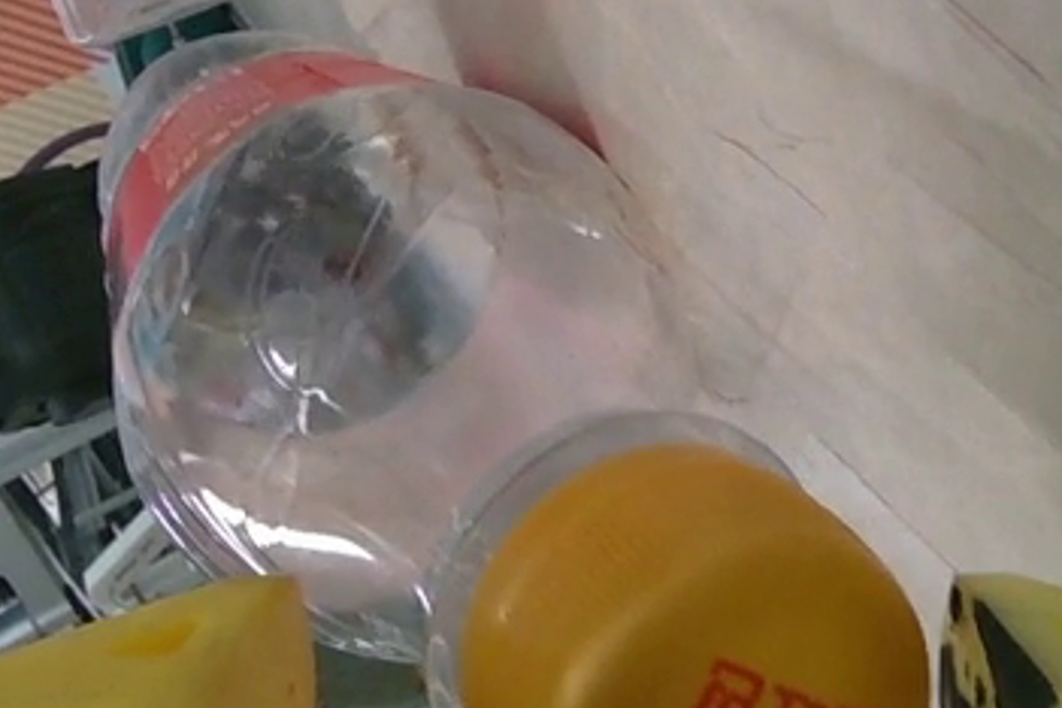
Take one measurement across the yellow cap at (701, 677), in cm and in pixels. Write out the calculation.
True size: about 3.0 cm
Edges: (461, 677), (927, 677)
Size in pixels = 927 - 461 = 466 px
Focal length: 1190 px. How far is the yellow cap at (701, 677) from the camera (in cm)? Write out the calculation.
Distance from the camera = focal length * true size / size in pixels = 1190 * 3.0 / 466 = 7.7 cm
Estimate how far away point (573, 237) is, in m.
0.124
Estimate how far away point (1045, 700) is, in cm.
7.2
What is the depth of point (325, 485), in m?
0.110
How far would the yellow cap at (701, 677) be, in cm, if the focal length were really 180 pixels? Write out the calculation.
Distance from the camera = focal length * true size / size in pixels = 180 * 3.0 / 466 = 1.2 cm
